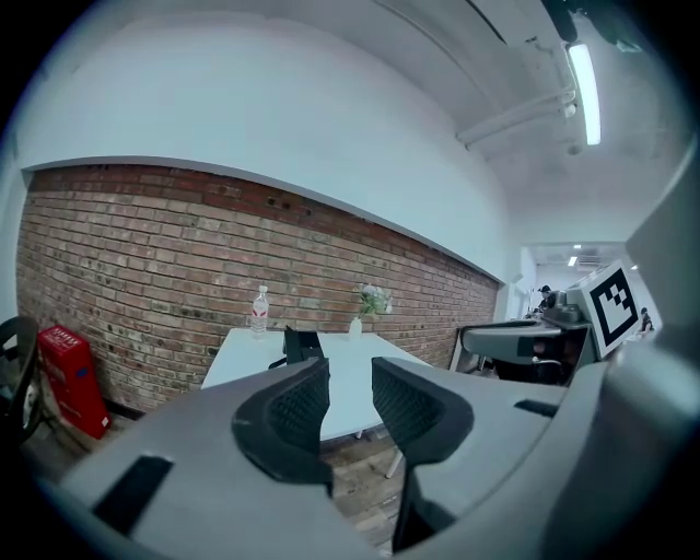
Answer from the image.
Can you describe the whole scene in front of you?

You are looking past your gripper's jaws at a white table holding a bottle, a vase of flowers and a dark object. Behind it is a brick wall with a white wall above, and a red object stands on the floor to the left. On the right there is another piece of equipment with a black and white square marker, and a bright light hangs from the ceiling.

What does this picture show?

A wide-angle view past two dark gripper jaws shows a white table with a few items on it in front of a brick wall.

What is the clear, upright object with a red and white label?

A plastic bottle

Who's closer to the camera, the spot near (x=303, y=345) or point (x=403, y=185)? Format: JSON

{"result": "spot near (x=303, y=345)"}

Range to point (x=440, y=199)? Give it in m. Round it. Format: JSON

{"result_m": 1.12}

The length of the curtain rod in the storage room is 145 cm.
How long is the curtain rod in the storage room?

145 cm

